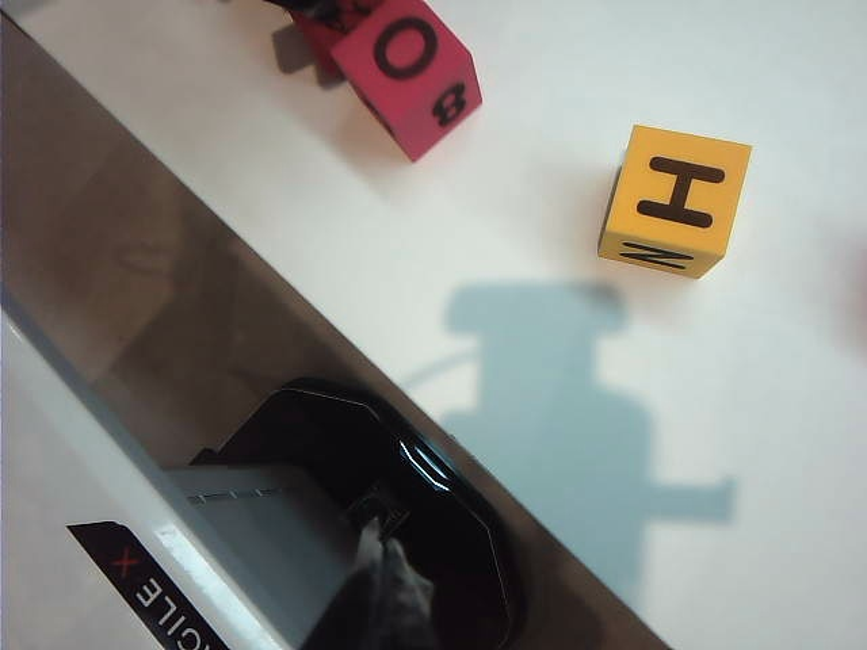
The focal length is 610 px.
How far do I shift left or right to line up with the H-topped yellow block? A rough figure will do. 10 centimeters to the right to line up with the H-topped yellow block.
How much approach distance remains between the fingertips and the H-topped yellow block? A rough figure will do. About 18 centimeters, forward only.
